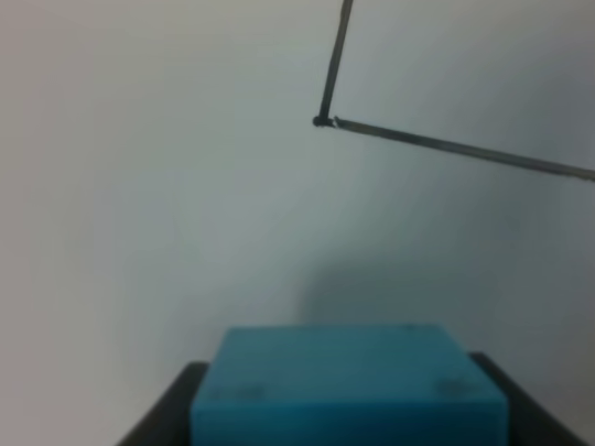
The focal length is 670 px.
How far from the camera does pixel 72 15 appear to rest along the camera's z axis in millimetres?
194

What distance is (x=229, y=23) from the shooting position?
0.186 m

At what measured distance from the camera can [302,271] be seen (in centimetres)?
18.4

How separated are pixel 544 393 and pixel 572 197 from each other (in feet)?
0.168

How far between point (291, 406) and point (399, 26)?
113 mm

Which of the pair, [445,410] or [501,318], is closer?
[445,410]

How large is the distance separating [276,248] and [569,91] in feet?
0.286

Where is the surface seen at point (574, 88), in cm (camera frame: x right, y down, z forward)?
(7.2, -3.5, 17.4)

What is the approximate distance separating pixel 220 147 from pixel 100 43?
0.046 metres

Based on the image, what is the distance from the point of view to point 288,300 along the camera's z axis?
185 mm

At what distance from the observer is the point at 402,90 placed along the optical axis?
180 millimetres

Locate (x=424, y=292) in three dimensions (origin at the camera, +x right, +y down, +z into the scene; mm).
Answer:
(34, 19, 179)

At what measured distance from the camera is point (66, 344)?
7.66 inches

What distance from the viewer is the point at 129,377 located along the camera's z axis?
0.628 feet

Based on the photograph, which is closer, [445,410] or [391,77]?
[445,410]

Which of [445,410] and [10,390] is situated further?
[10,390]

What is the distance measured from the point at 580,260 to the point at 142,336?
0.394 feet

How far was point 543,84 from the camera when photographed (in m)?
0.175

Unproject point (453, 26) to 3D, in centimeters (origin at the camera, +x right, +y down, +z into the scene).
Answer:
(4.1, -5.2, 17.8)

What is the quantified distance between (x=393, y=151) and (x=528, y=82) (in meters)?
0.039

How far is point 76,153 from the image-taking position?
19.4cm
